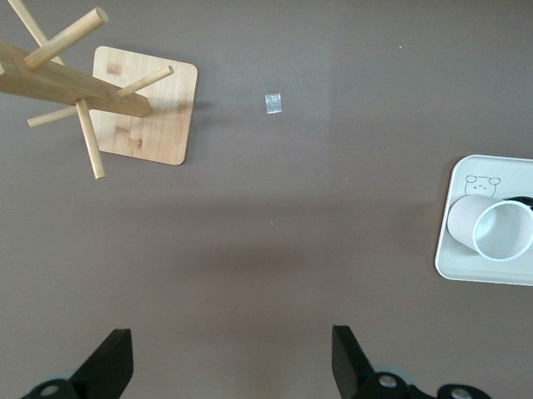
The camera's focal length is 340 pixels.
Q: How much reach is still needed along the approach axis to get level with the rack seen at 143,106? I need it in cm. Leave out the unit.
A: 35.2
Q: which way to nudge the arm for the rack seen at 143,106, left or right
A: left
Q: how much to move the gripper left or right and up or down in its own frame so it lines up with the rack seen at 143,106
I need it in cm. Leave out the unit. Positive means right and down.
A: -15.6, -18.0
